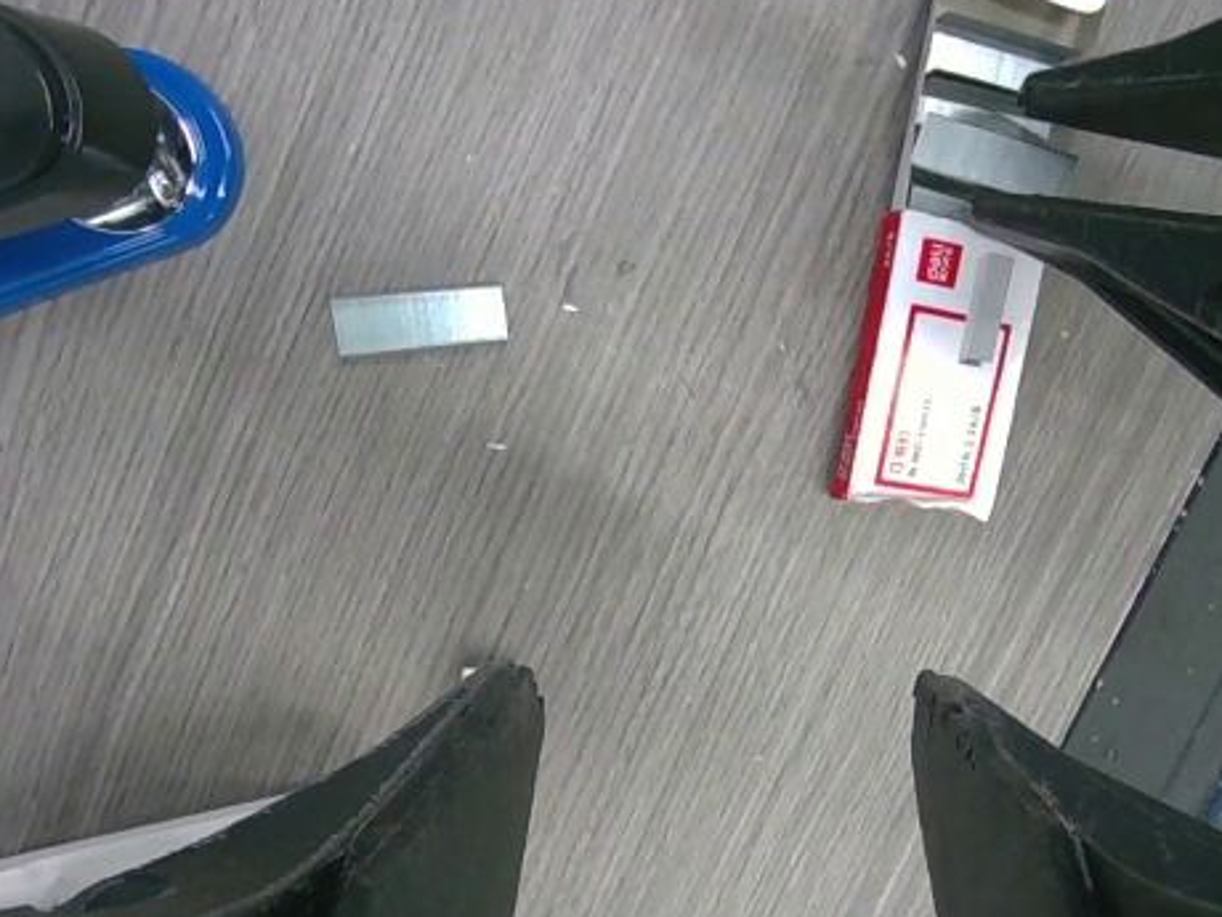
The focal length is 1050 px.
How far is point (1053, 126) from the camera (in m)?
0.246
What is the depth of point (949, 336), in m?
0.243
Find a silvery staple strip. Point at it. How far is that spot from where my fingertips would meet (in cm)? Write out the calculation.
Where the fingertips would meet: at (720, 692), depth ≈ 14.9 cm
Silvery staple strip: at (450, 317), depth ≈ 22.2 cm
Ahead = object depth − fingertip depth = 22.2 − 14.9 = 7.3 cm
Right of the fingertips ≈ -5.9 cm
Down from the fingertips ≈ -7.1 cm
Straight-line distance = √(ahead² + right² + down²) = √(7.3² + (-5.9)² + (-7.1)²) = 11.8 cm
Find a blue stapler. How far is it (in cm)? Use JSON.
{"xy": [59, 158], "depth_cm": 14.5}
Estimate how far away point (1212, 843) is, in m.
0.084
